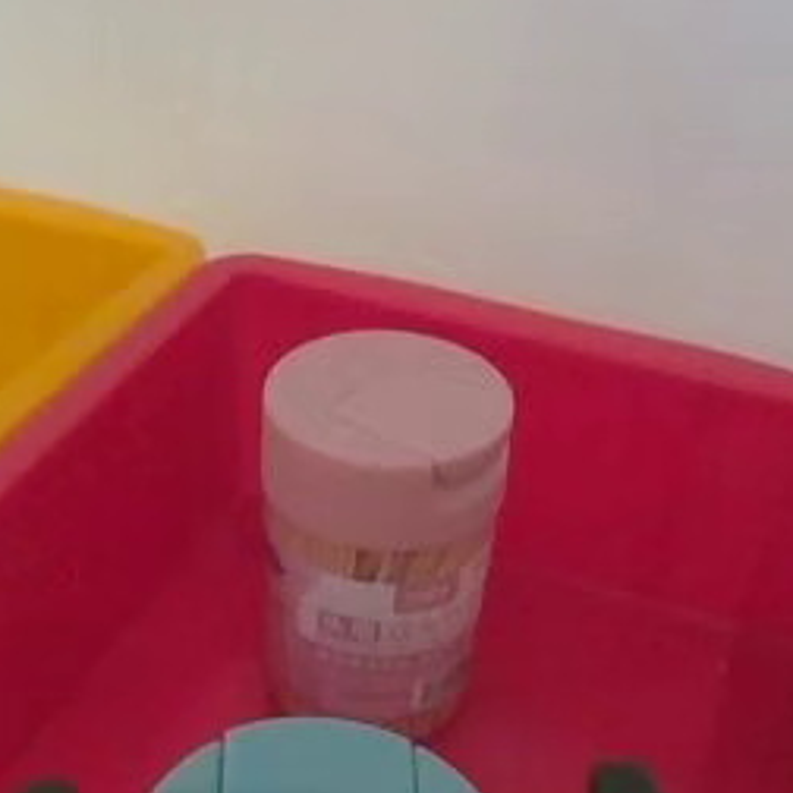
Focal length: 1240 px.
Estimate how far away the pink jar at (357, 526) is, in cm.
25.2
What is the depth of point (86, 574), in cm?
28.1
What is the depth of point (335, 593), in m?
0.25
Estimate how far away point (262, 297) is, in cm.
31.5
